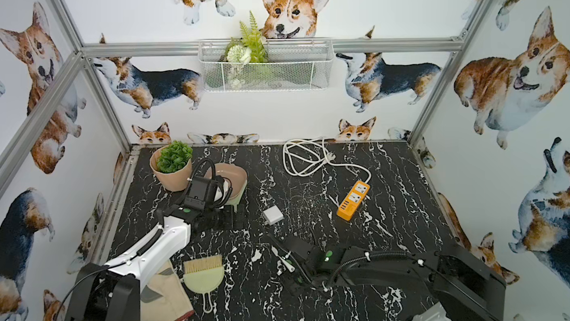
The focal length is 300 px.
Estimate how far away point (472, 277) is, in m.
0.470
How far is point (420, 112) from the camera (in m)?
1.174
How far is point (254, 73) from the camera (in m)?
0.885
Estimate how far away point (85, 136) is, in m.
0.942
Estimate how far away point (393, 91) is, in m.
1.106
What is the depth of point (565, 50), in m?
0.670
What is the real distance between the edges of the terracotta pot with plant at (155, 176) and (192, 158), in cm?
13.4
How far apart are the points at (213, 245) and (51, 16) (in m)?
0.799
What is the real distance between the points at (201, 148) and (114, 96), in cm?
37.0
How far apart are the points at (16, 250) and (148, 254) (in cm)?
40.9
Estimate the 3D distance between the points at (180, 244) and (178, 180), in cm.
45.5
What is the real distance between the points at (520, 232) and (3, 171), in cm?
122.8
